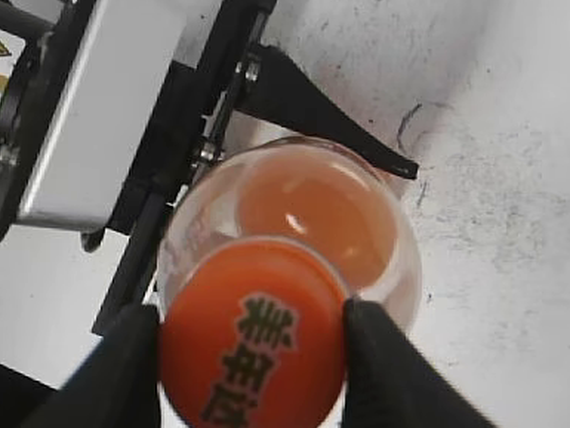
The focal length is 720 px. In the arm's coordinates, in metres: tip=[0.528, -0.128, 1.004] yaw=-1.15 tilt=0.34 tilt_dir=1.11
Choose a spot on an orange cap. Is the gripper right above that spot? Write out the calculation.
Orange cap: pixel (253, 365)
Spot straight below the gripper: (254, 363)
Offset right in the image ~ 0.003 m
Offset up in the image ~ 0.004 m
Image right, in the arm's axes = (cos(yaw), sin(yaw)) = (cos(-1.15), sin(-1.15)) = (0.408, -0.913)
Image up, in the arm's axes = (-sin(yaw), cos(yaw)) = (0.913, 0.408)
Move = offset right * image right + offset up * image up = 0.003 * (0.408, -0.913) + 0.004 * (0.913, 0.408) = (0.005, -0.001) m
Goal = tip + move = (0.528, -0.128) + (0.005, -0.001) = (0.533, -0.129) m
Distance to move = sqrt(0.005**2 + (-0.001)**2) = 0.005 m
Lined up (within 0.02 m)? 0.005 < 0.02, so yes
